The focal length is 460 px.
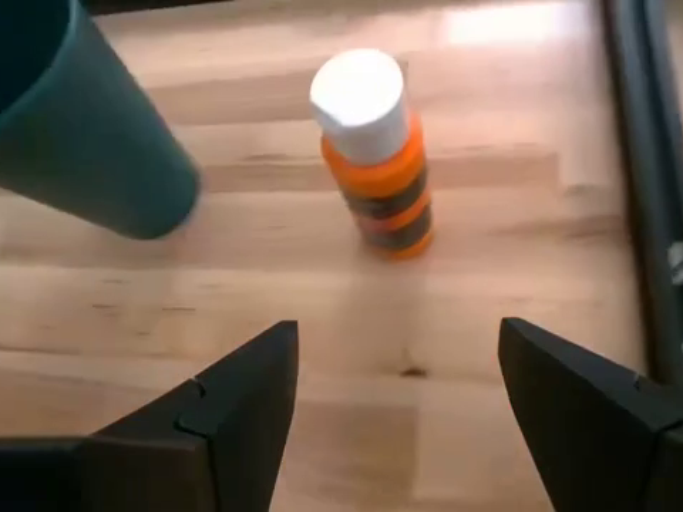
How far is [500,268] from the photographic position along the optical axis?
0.667ft

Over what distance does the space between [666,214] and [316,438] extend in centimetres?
17.1

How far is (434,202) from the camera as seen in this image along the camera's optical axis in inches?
8.75

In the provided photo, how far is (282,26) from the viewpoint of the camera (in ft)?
0.943

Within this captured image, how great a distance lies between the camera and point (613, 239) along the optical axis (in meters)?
0.196

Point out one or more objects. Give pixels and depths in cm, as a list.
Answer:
- white cap [376,148]: 13.6 cm
- dark round cup [29,114]: 15.2 cm

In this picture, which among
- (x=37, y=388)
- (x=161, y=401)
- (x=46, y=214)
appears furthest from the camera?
(x=46, y=214)

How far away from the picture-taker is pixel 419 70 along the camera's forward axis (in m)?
0.252

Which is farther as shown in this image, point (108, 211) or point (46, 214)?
point (46, 214)

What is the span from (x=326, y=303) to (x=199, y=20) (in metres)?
0.216

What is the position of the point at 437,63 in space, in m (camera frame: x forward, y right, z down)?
(0.251, 0.053, -0.106)

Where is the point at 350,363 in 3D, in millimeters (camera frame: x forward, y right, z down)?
(203, 4, 47)

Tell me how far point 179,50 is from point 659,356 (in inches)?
12.25

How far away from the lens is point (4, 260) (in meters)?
0.268

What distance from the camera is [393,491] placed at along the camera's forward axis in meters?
0.181

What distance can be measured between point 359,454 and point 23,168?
16.6 cm

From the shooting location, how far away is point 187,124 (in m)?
0.275
